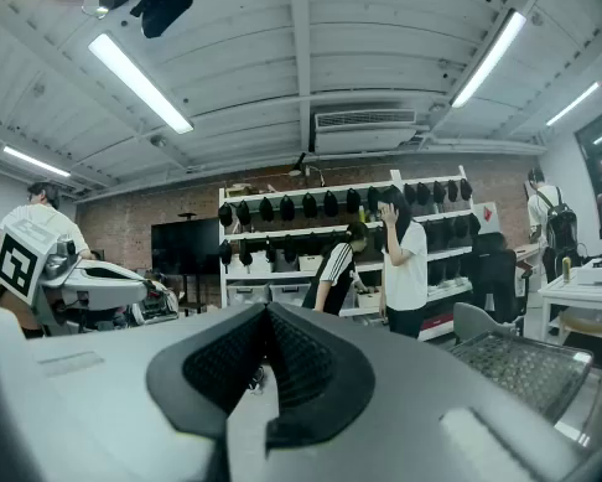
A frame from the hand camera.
### How far does point (259, 72) lie from the point of view of this shot? Use cm.
~127 cm

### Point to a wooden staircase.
This image doesn't seem to have a wooden staircase in it.

### Determine whether point (421, 283) or the red brick wall seen at (125, 217) is closer to the camera.
Point (421, 283)

### How far from the camera would you say point (175, 253) is? Use cm.
~212 cm

